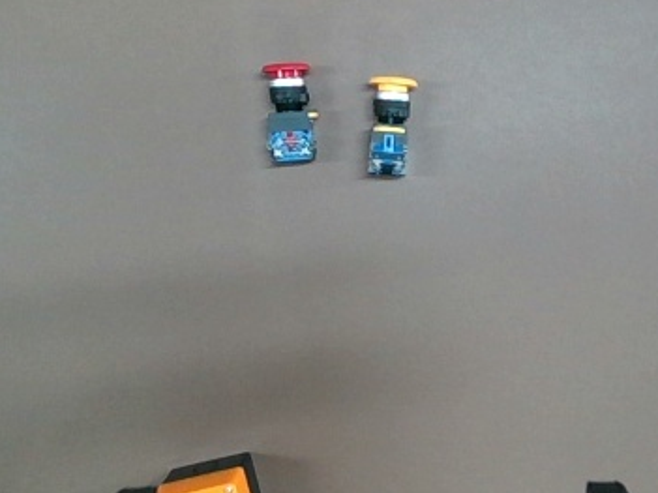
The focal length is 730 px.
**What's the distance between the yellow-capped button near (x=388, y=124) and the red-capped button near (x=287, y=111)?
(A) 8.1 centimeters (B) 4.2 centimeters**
(A) 8.1 centimeters

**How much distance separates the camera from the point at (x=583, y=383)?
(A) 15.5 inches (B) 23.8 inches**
(B) 23.8 inches

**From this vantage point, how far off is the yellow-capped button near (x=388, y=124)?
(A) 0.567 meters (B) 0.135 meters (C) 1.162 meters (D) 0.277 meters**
(A) 0.567 meters

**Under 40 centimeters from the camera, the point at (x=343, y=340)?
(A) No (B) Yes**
(A) No

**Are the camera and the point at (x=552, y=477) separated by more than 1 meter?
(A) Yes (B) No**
(B) No

